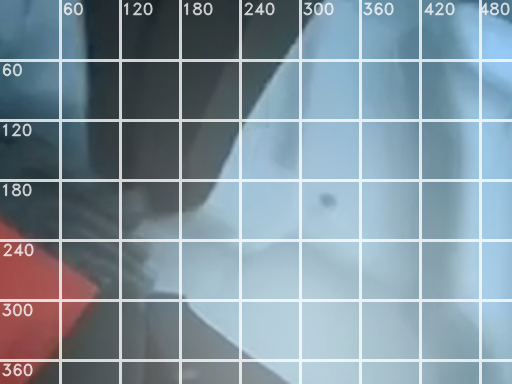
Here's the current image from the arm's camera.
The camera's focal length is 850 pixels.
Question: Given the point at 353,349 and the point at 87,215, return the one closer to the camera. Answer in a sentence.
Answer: The point at 87,215 is closest.

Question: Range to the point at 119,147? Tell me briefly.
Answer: 9.7 centimeters or so.

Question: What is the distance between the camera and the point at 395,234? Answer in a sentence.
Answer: I'd estimate 16.4 centimeters.

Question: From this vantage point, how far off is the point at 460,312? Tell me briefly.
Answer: Close to 15.5 centimeters.

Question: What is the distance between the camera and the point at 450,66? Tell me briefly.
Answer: 17.5 centimeters or so.

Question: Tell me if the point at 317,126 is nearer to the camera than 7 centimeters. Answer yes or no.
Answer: No

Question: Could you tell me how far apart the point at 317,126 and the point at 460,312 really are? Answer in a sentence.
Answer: I'd say 4.0 centimeters.

